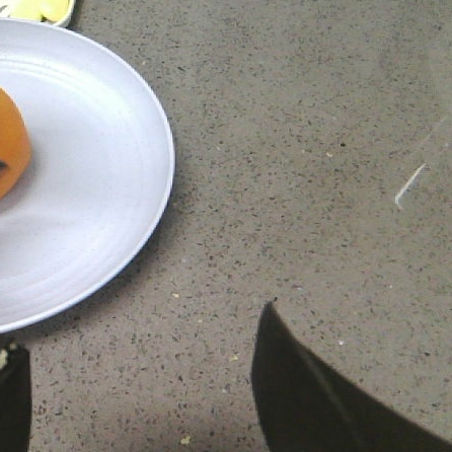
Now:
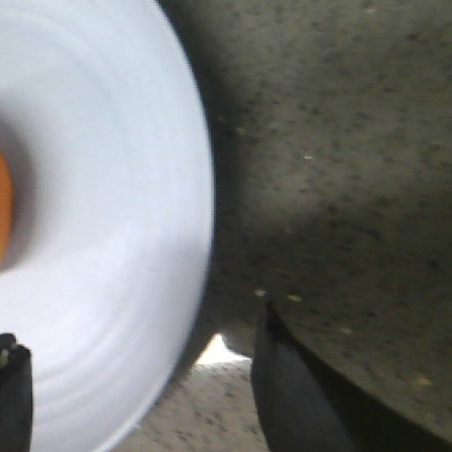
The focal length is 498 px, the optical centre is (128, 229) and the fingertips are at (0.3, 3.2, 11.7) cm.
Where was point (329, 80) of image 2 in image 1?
[227, 200]
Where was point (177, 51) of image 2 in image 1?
[169, 138]
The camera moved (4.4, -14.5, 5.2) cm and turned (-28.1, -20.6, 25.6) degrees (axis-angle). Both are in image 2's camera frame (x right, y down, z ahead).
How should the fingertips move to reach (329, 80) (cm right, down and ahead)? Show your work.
Match in image 1: (227, 200)
Lens distortion: small
With the camera's turn undone = (227, 200) rotated by (28.1, 20.6, -25.6) degrees = (379, -210)
Disparity in y = -210 - 80 = -290 px
Pixels from centre = -210 - 229 = -439 px
Depth = (focal length * move down - pixels from centre * move ahead) / disparity = (498 * (-14.5) - (-439) * 5.2) / (-290) = (-7221 - (-2282.8)) / (-290) = -4938.2 / (-290) = 17.0 cm
Right of the camera = (x - centre x) * depth / focal length = (329 - 128) * 17.0 / 498 = 6.9 cm
Down from the camera = (y - centre y) * depth / focal length = (80 - 229) * 17.0 / 498 = -5.1 cm
Offset = (right, down, depth) - fingertips = (6.9, -5.1, 17.0) - (0.3, 3.2, 11.7) = (6.6, -8.3, 5.3) cm
Between the fingers? no
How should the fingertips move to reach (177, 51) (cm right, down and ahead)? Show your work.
Match in image 1: (169, 138)
Lens distortion: small
With the camera's turn undone = (169, 138) rotated by (28.1, 20.6, -25.6) degrees = (267, -249)
Disparity in y = -249 - 51 = -300 px
Pixels from centre = -249 - 229 = -478 px
Depth = (focal length * move down - pixels from centre * move ahead) / disparity = (498 * (-14.5) - (-478) * 5.2) / (-300) = (-7221 - (-2485.6)) / (-300) = -4735.4 / (-300) = 15.8 cm
Right of the camera = (x - centre x) * depth / focal length = (177 - 128) * 15.8 / 498 = 1.6 cm
Down from the camera = (y - centre y) * depth / focal length = (51 - 229) * 15.8 / 498 = -5.6 cm
Offset = (right, down, depth) - fingertips = (1.6, -5.6, 15.8) - (0.3, 3.2, 11.7) = (1.3, -8.8, 4.1) cm
Between the fingers? no
